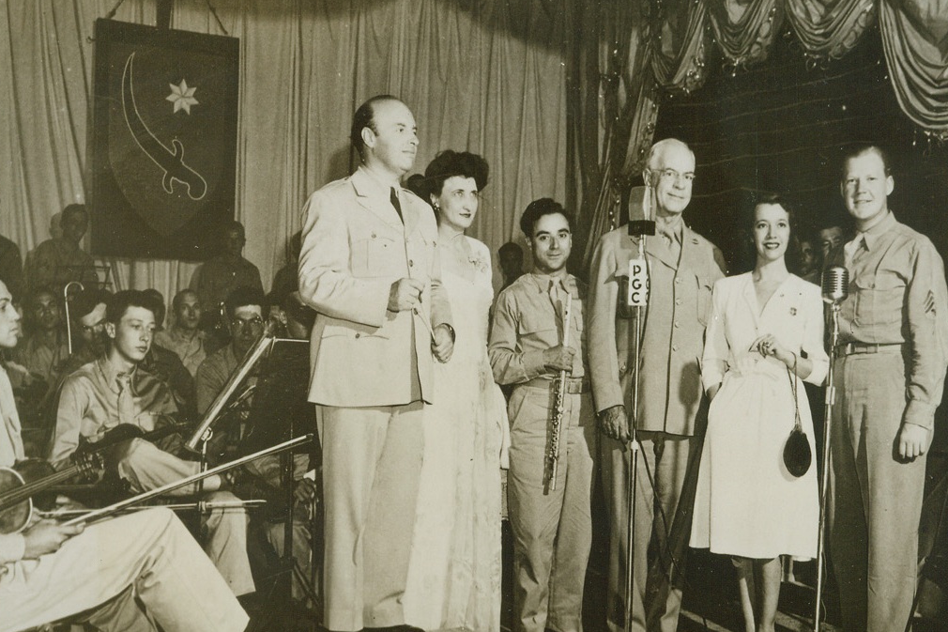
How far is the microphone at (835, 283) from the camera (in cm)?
371.7
